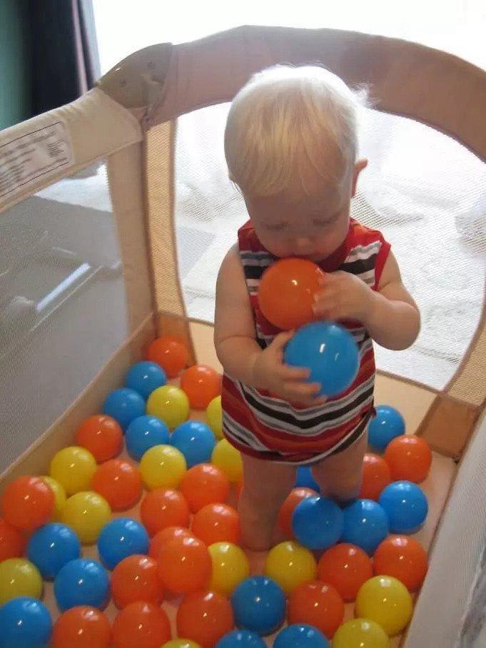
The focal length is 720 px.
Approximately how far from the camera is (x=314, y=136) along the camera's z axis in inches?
23.9

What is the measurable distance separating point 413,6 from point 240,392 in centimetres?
104

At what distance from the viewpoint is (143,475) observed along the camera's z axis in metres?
1.10

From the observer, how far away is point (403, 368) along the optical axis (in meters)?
1.15

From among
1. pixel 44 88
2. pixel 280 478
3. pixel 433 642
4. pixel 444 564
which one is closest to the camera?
pixel 433 642

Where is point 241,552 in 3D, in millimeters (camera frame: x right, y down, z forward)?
(-2, 306, 967)

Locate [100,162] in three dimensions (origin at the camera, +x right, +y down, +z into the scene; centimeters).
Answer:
(-20, -23, 104)

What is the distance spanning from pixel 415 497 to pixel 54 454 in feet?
1.83

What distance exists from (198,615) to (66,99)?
137cm

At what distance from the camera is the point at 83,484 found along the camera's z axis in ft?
3.60

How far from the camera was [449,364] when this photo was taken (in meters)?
1.10

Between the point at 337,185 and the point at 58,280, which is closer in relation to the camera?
the point at 337,185

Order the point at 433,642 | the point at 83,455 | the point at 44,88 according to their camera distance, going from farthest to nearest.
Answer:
the point at 44,88 → the point at 83,455 → the point at 433,642

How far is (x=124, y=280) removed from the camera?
1199 millimetres

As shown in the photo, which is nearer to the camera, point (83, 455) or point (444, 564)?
point (444, 564)

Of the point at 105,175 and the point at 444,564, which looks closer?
the point at 444,564

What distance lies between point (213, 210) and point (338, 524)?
1.67 feet

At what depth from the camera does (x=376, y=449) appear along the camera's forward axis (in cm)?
117

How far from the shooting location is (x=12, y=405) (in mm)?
1005

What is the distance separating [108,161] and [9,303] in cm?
26

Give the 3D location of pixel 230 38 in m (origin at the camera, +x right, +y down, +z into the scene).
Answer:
(-0.02, -0.39, 0.98)

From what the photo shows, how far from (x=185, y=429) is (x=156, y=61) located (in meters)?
0.56

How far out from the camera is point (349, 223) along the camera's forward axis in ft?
2.44
